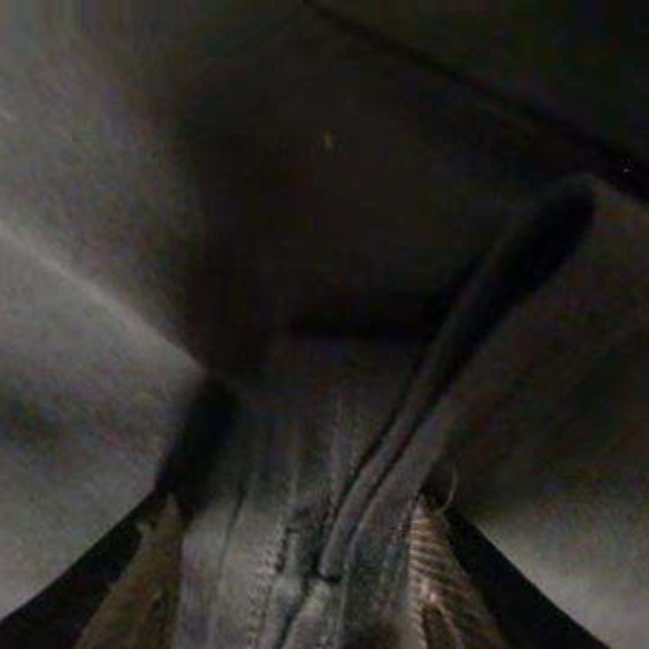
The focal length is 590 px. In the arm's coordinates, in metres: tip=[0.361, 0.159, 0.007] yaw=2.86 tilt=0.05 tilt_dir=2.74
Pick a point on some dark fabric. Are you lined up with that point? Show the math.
Dark fabric: pixel (321, 525)
Spot straight below the gripper: (296, 534)
Error right in the picture ≈ 0.004 m
Error up in the picture ≈ 0.001 m
Picture right, in the arm's axes = (cos(yaw), sin(yaw)) = (cos(2.86), sin(2.86)) = (-0.961, 0.278)
Picture up, in the arm's axes = (-sin(yaw), cos(yaw)) = (-0.278, -0.961)
Move = error right × picture right + error up × picture up = 0.004 × (-0.961, 0.278) + 0.001 × (-0.278, -0.961) = (-0.004, 0.000) m
New position = tip + move = (0.361, 0.159) + (-0.004, 0.000) = (0.357, 0.159) m
Length of the move = √((-0.004)² + 0.000²) = 0.004 m
Lined up (within 0.02 m)? 0.004 < 0.02, so yes
